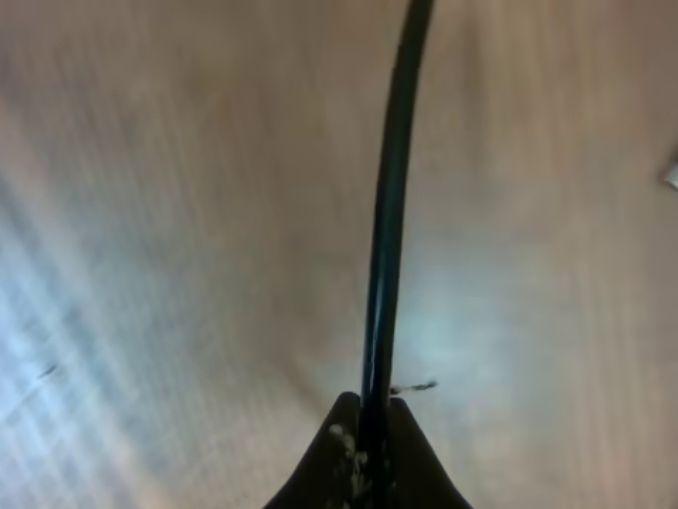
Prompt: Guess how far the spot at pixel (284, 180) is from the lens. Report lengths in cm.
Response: 13.0 cm

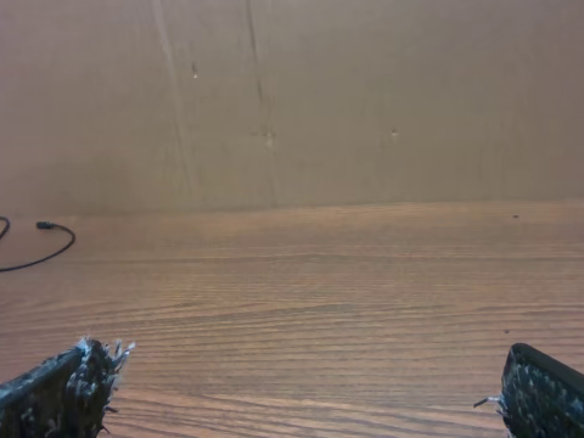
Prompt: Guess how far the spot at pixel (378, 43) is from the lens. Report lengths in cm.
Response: 53.7 cm

